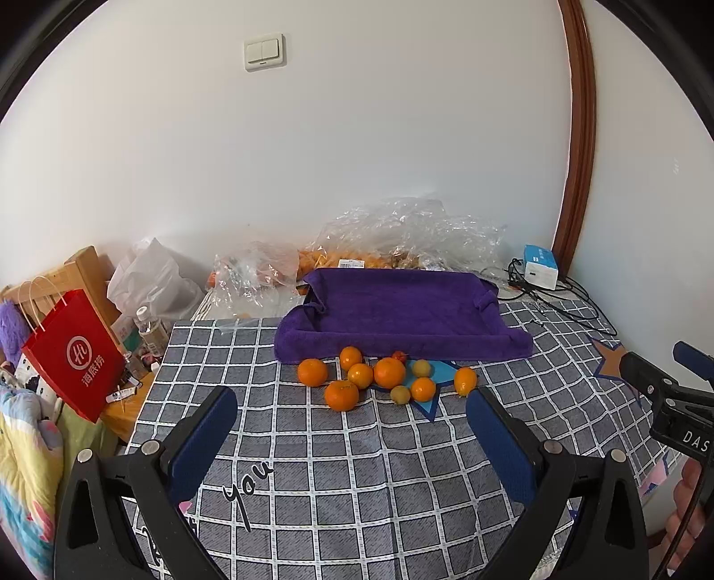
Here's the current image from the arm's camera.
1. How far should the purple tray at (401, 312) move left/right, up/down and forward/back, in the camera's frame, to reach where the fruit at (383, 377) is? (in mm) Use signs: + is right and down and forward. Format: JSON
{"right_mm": -48, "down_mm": 79, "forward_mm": -146}
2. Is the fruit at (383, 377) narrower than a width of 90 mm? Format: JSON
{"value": true}
